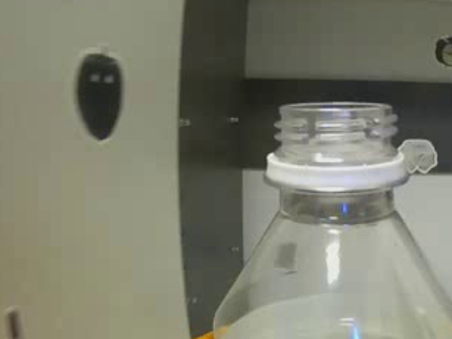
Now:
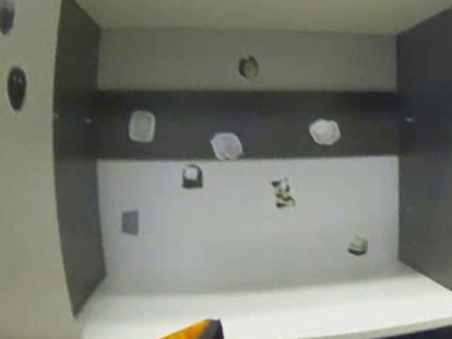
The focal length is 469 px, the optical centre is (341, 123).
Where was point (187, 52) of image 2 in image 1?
[368, 30]
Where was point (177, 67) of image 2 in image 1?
[354, 49]
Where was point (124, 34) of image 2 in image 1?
[280, 4]
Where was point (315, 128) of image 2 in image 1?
out of view
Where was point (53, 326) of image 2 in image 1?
out of view
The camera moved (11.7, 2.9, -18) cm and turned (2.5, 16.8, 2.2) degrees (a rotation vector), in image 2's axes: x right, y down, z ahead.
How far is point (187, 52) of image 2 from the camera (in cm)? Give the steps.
In image 1: (368, 30)
Lens distortion: too large to triangulate
Estimated depth ≈ 74.8 cm
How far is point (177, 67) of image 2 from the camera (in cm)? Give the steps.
In image 1: (354, 49)
Lens distortion: too large to triangulate
Estimated depth ≈ 74.3 cm
